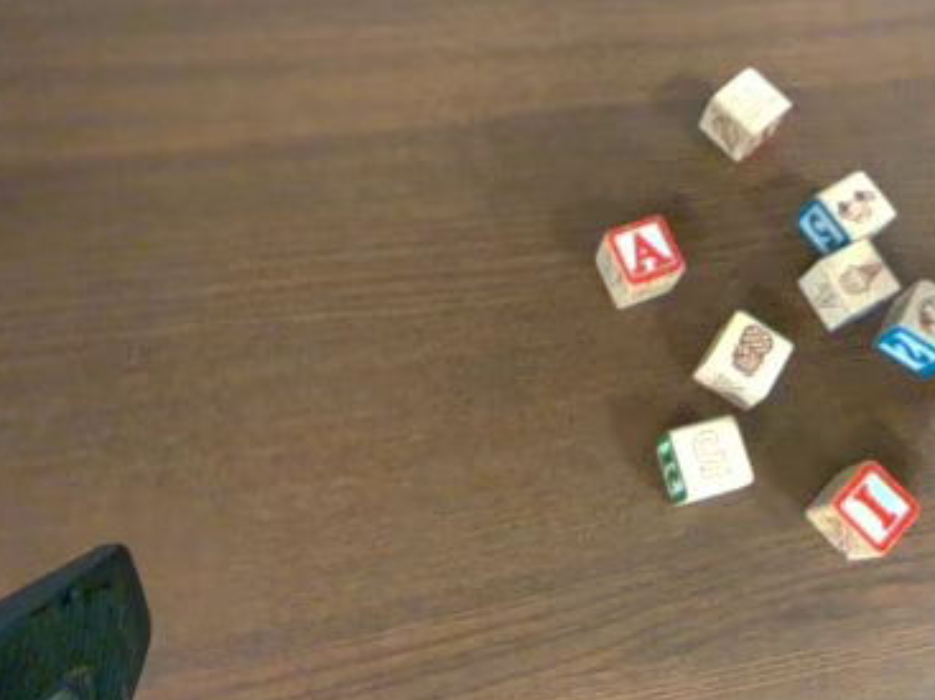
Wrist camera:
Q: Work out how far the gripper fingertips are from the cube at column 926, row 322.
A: 348 millimeters.
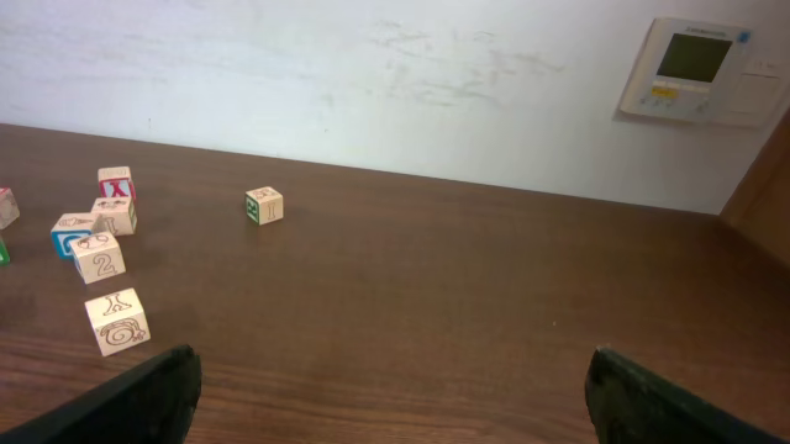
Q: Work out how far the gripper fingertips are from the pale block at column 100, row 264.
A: 344 millimeters.
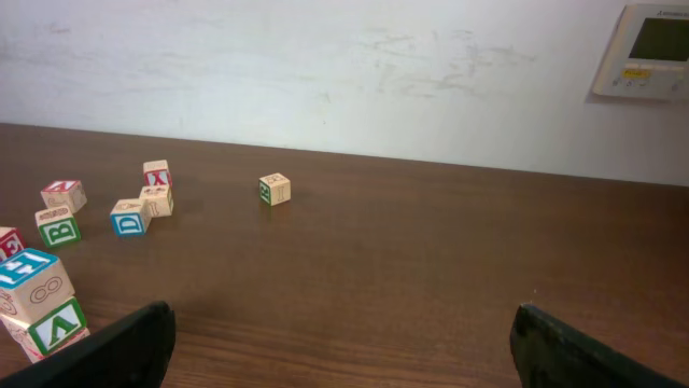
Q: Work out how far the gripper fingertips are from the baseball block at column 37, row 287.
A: 223 millimeters.
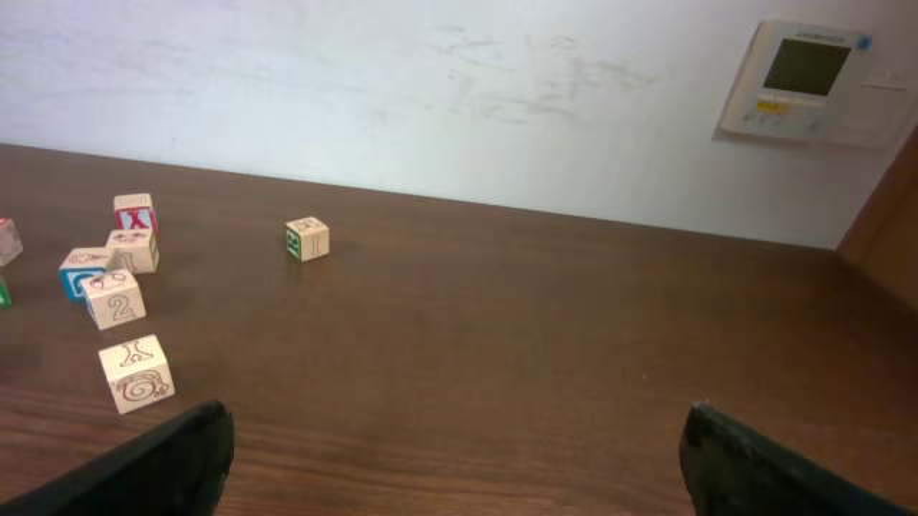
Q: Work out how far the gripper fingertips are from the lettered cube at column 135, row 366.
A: 261 millimeters.
